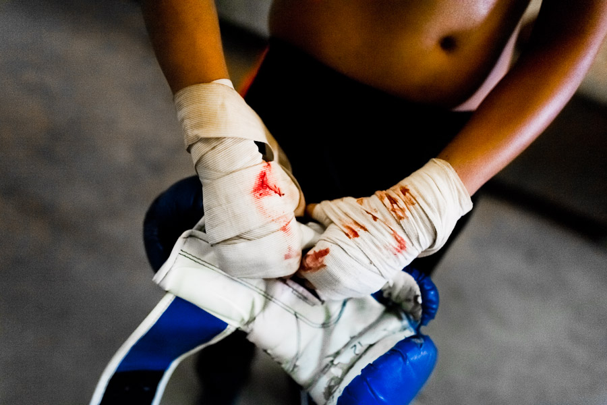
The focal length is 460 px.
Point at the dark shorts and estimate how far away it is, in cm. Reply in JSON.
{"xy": [346, 128], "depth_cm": 51.7}
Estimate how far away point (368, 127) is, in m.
0.514
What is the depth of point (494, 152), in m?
0.435
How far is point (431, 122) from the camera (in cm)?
51.0
